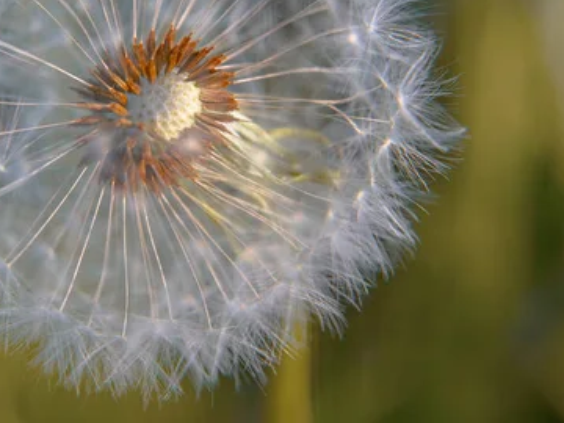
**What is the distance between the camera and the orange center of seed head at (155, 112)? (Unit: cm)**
~9 centimeters.

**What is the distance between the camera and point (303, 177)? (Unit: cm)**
~9 centimeters.

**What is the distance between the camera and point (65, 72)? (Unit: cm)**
~10 centimeters.

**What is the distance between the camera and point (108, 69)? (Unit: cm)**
~10 centimeters.

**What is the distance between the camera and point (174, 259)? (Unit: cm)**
~9 centimeters.

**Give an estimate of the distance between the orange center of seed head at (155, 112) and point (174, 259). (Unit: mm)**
~11 millimeters.

